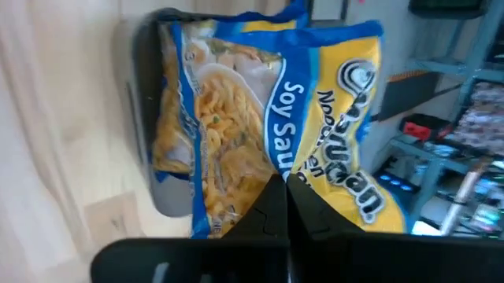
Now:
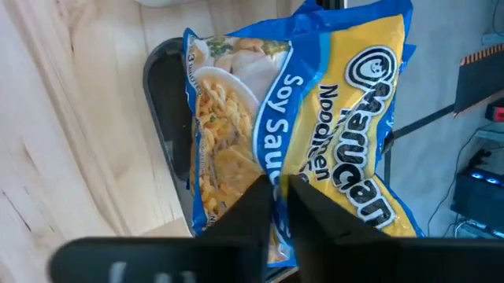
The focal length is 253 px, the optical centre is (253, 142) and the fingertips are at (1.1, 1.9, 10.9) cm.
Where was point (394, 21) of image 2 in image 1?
[371, 41]
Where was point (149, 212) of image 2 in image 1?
[98, 183]
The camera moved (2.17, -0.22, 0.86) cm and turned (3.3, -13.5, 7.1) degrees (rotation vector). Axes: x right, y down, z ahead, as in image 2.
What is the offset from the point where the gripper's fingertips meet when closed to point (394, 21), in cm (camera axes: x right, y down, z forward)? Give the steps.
Match in image 1: (371, 41)
Lens distortion: small
With the camera's turn undone = (371, 41) rotated by (-3.3, 13.5, -7.1) degrees = (434, 25)
Shift in x = 434 - 394 = 40 px
Pixels from centre = 434 - 253 = 181 px
Depth = (focal length * move right - pixels from centre * move ahead) / shift = (253 * 2.17 - 181 * 0.86) / 40 = (549.01 - 155.66) / 40 = 393.35 / 40 = 9.8 cm
Right of the camera = (x - centre x) * depth / focal length = (394 - 253) * 9.8 / 253 = 5.5 cm
Down from the camera = (y - centre y) * depth / focal length = (21 - 142) * 9.8 / 253 = -4.7 cm
Offset = (right, down, depth) - fingertips = (5.5, -4.7, 9.8) - (1.1, 1.9, 10.9) = (4.4, -6.6, -1.1) cm
Is that point where the fingertips would close? no
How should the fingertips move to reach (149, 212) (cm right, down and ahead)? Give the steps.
Match in image 1: (98, 183)
Lens distortion: small
With the camera's turn undone = (98, 183) rotated by (-3.3, 13.5, -7.1) degrees = (176, 207)
Shift in x = 176 - 149 = 27 px
Pixels from centre = 176 - 253 = -77 px
Depth = (focal length * move right - pixels from centre * move ahead) / shift = (253 * 2.17 - (-77) * 0.86) / 27 = (549.01 - (-66.22)) / 27 = 615.23 / 27 = 22.8 cm
Right of the camera: about -9.5 cm
Down from the camera: about 6.4 cm
Offset = (right, down, depth) - fingertips = (-9.5, 6.4, 22.8) - (1.1, 1.9, 10.9) = (-10.6, 4.5, 11.9) cm
Is that point where the fingertips would close? no
